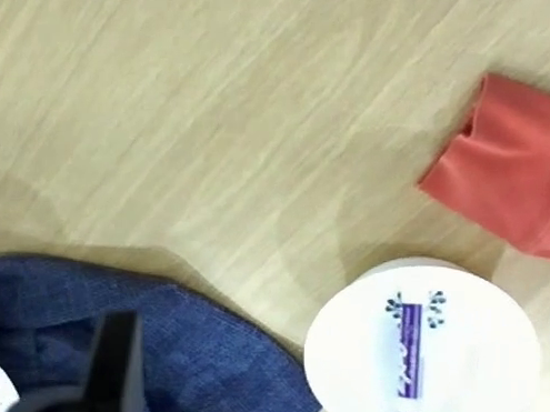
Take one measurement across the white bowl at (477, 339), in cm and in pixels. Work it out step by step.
Physical size ≈ 15.0 cm
Edges: (305, 337), (539, 367)
Apparent size = √((539 − 305)² + (367 − 337)²) = 236 px
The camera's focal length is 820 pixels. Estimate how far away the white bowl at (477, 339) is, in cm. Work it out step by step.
Depth = focal length × physical size ÷ apparent size = 820 × 15.0 ÷ 236 = 52.1 cm
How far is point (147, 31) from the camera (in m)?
0.508
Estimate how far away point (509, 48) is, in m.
0.473
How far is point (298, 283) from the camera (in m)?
0.582
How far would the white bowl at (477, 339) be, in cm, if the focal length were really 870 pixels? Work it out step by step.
Depth = focal length × physical size ÷ apparent size = 870 × 15.0 ÷ 236 = 55.3 cm
